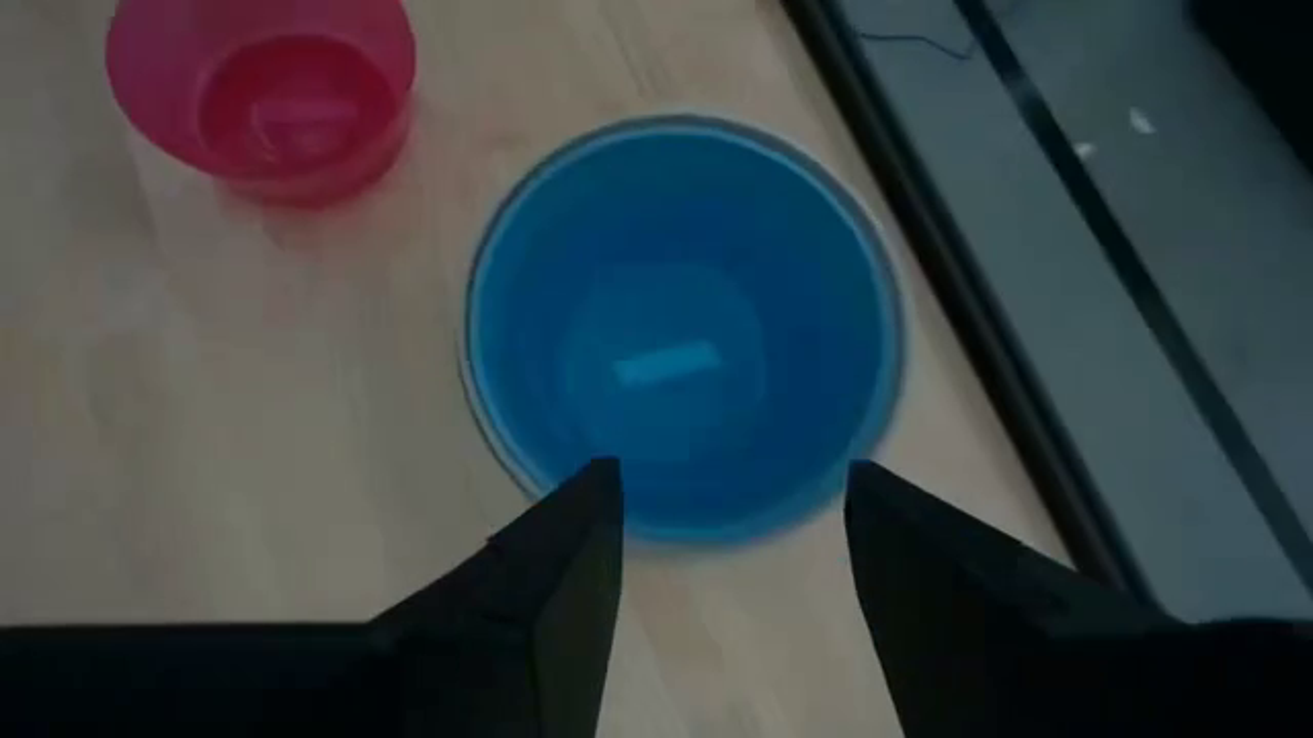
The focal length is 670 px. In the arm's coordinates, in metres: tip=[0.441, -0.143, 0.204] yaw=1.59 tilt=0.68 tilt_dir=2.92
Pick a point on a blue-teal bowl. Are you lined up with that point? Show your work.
Blue-teal bowl: pixel (686, 326)
Spot straight below the gripper: (600, 541)
Offset right in the image ≈ 0.034 m
Offset up in the image ≈ 0.094 m
Image right, in the arm's axes = (cos(yaw), sin(yaw)) = (cos(1.59), sin(1.59)) = (-0.019, 1.000)
Image up, in the arm's axes = (-sin(yaw), cos(yaw)) = (-1.000, -0.019)
Move = offset right * image right + offset up * image up = 0.034 * (-0.019, 1.000) + 0.094 * (-1.000, -0.019) = (-0.095, 0.032) m
Goal = tip + move = (0.441, -0.143) + (-0.095, 0.032) = (0.346, -0.111) m
Length of the move = sqrt((-0.095)^2 + 0.032^2) = 0.100 m
Lined up (within 0.02 m)? 0.100 >= 0.02, so no
